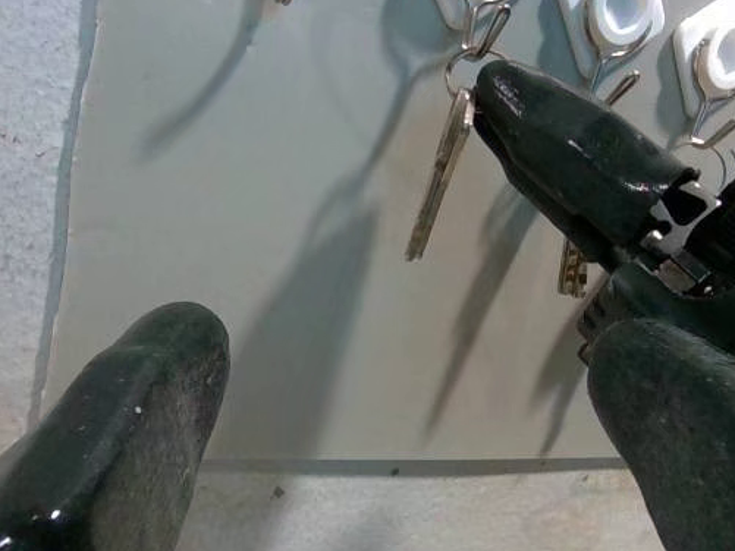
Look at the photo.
What's the length of the vector from the spot at pixel (643, 352) to the spot at pixel (118, 192)? Measure in inches. 5.8 inches
Could you tell me how far apart the spot at pixel (260, 428) and the spot at pixel (217, 270) really are? Measure in inches. 2.5 inches
If I'm looking through this camera, how far away is the spot at pixel (260, 428)? Measure in inches. 8.6 inches
Which is at a greater distance from the camera, the spot at pixel (79, 170) or the spot at pixel (605, 0)? The spot at pixel (605, 0)
Let me check the distance from the spot at pixel (424, 103) to the spot at pixel (605, 0). Measure in inches. 3.0 inches
